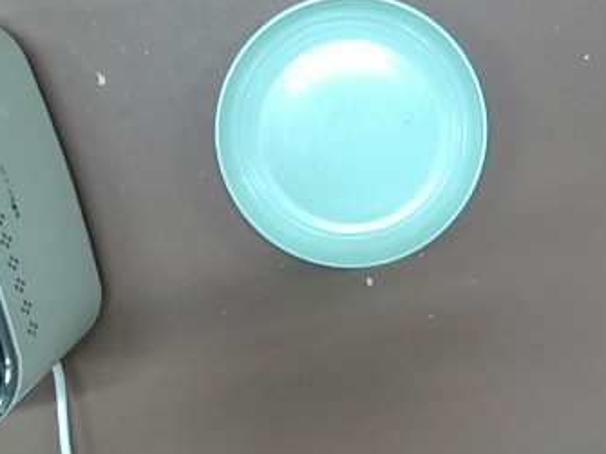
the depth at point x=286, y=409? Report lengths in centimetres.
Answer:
57.3 centimetres
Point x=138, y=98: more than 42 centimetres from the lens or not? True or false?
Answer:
true
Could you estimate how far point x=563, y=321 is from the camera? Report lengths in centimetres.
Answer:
55.7 centimetres
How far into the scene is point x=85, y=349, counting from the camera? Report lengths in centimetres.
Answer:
56.6 centimetres
